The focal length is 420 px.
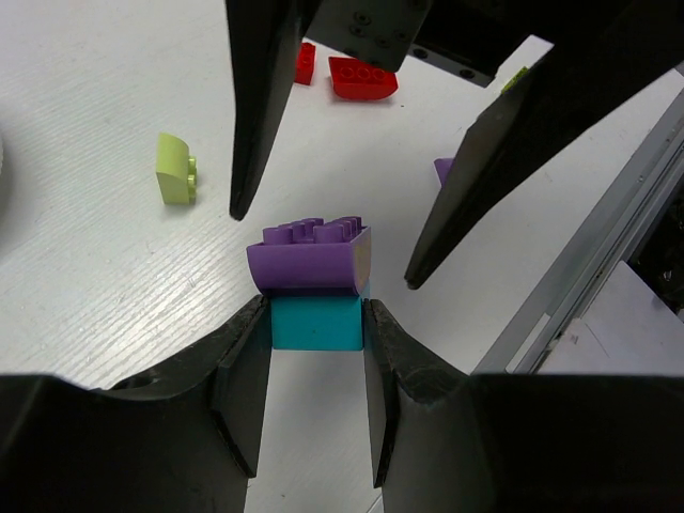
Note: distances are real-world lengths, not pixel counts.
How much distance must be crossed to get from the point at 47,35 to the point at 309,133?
229 mm

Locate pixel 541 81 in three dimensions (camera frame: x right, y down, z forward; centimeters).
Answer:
(5.5, -4.7, 11.0)

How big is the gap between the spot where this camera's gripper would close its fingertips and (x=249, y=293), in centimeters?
17.8

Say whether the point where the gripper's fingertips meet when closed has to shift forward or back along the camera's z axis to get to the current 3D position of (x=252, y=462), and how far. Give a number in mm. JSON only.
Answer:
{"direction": "back", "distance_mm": 38}

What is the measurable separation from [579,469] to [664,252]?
0.513 meters

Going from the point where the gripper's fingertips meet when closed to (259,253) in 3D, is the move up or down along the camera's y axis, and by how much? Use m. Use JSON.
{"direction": "up", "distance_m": 0.019}

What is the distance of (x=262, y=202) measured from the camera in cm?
34.4

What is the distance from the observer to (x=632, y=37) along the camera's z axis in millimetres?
92

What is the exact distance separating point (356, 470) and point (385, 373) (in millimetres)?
247

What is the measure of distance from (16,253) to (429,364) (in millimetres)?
312

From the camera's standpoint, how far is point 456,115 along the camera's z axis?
42.9 cm

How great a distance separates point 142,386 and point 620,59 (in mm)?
123

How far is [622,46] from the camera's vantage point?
0.308 feet

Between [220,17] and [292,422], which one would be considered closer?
[292,422]

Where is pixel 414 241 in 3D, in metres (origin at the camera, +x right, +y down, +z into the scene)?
(0.070, -0.017, 0.368)

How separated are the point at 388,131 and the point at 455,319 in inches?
7.30

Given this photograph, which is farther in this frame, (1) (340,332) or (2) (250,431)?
(1) (340,332)

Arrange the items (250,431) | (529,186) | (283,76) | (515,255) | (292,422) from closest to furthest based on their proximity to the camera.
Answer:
(250,431) < (283,76) < (292,422) < (515,255) < (529,186)

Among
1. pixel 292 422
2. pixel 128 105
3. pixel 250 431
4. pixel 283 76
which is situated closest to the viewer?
pixel 250 431

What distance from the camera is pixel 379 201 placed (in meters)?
0.373

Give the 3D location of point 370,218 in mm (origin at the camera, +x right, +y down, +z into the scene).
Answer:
(31, -36, 364)

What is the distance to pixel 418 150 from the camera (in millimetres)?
402

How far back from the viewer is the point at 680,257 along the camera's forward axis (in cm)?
42.8

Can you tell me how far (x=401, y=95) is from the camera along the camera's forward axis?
1.376ft

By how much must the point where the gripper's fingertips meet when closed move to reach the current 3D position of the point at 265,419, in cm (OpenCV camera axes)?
(-4.2, 9.4, 14.2)

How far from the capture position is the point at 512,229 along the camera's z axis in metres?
0.400

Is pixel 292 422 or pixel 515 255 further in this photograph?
pixel 515 255
